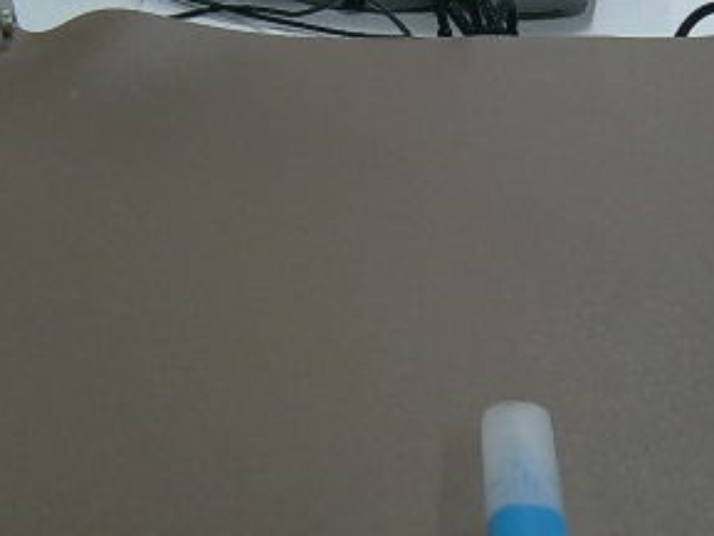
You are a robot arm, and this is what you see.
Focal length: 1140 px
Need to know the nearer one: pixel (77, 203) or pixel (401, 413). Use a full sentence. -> Checking pixel (77, 203) against pixel (401, 413), the one with less depth is pixel (401, 413).
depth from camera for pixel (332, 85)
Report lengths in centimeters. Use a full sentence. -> The distance from the camera to pixel (332, 85) is 42.9 cm.
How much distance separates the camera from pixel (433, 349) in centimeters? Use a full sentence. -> In camera coordinates, pixel (433, 349) has a depth of 30.5 cm.
